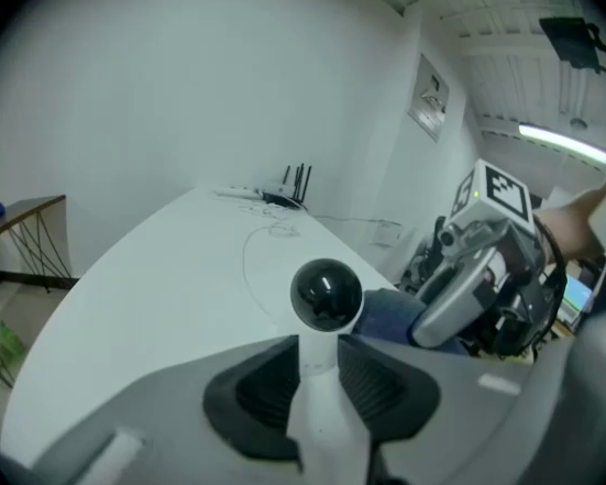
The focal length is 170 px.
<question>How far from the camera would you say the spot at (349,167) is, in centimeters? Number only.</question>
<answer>107.4</answer>
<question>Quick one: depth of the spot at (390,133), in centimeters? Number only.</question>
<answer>91.4</answer>
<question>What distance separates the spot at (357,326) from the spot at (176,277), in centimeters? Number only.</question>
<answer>26.0</answer>
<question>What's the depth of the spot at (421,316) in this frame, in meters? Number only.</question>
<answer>0.102</answer>
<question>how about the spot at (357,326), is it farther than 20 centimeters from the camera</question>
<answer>No.</answer>
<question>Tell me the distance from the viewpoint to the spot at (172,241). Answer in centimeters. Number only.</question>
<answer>30.6</answer>
